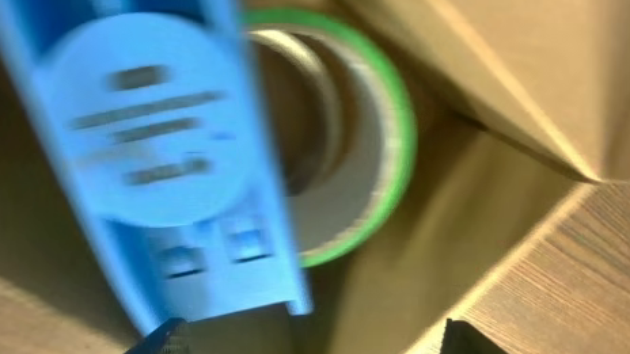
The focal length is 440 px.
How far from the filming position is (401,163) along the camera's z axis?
0.149 m

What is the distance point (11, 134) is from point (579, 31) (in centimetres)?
21.3

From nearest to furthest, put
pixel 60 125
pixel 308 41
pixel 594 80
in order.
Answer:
pixel 60 125 → pixel 594 80 → pixel 308 41

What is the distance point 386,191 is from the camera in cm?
15.4

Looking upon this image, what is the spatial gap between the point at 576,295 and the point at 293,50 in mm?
248

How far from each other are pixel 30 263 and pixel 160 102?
73 millimetres

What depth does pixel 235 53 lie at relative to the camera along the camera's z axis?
10.6cm

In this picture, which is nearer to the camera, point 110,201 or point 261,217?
point 110,201

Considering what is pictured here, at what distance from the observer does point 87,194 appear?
0.114 metres

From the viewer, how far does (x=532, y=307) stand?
0.288m

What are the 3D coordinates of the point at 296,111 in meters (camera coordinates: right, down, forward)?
(-0.009, -0.031, 0.212)

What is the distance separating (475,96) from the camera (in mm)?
155

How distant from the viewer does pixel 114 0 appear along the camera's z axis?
10.0 cm

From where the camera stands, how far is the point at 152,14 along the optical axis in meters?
0.101

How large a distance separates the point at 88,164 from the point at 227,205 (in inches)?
1.42

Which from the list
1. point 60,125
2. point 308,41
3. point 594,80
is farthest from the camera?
point 308,41

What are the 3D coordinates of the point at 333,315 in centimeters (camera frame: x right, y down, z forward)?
(0.8, 6.1, 19.4)

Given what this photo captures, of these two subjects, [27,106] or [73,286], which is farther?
[27,106]

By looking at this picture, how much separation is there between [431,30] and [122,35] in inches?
3.25

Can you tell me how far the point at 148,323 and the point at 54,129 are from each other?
0.217ft

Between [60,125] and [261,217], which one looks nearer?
[60,125]

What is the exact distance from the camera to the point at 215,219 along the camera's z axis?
13.6 centimetres

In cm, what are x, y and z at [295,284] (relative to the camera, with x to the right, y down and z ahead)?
(-0.6, 3.5, 14.3)
